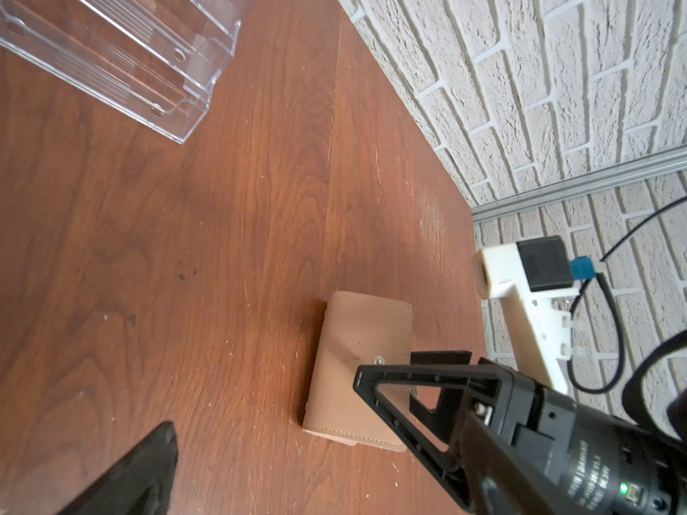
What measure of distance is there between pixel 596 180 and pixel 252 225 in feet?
2.687

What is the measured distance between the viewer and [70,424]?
4.69 inches

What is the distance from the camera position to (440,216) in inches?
23.74

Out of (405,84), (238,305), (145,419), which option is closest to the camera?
(145,419)

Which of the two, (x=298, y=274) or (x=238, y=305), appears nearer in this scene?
(x=238, y=305)

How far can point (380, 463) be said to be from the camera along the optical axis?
296 mm

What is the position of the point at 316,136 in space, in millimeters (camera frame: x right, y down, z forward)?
(-31, -120, 309)

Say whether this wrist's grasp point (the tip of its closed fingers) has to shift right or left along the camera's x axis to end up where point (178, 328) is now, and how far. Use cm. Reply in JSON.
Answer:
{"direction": "left", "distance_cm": 9.1}

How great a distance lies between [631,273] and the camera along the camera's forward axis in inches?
25.34

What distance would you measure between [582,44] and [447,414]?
560mm

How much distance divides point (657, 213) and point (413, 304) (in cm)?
45.5

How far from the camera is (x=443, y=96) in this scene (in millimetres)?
544

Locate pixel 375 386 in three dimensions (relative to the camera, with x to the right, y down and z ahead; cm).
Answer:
(2.0, 7.8, 18.8)

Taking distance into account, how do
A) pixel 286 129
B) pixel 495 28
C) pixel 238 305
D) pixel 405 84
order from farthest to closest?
1. pixel 405 84
2. pixel 495 28
3. pixel 286 129
4. pixel 238 305

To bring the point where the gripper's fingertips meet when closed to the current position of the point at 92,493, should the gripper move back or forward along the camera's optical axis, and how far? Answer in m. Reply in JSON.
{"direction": "back", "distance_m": 0.034}

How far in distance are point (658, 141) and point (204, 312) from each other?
2.876ft

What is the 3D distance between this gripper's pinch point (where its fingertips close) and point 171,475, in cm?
4.8

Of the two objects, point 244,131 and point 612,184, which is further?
point 612,184

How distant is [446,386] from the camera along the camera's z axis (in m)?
0.172

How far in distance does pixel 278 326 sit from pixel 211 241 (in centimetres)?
7.8

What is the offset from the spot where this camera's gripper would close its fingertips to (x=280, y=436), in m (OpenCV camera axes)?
(-0.039, 0.070, 0.112)

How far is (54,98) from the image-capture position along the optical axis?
13.7cm

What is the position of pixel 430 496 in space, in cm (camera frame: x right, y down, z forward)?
(10.7, 28.0, 36.3)

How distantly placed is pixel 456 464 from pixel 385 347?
0.087 m

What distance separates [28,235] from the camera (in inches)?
4.72

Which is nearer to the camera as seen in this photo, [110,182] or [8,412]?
[8,412]

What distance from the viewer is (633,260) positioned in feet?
2.128
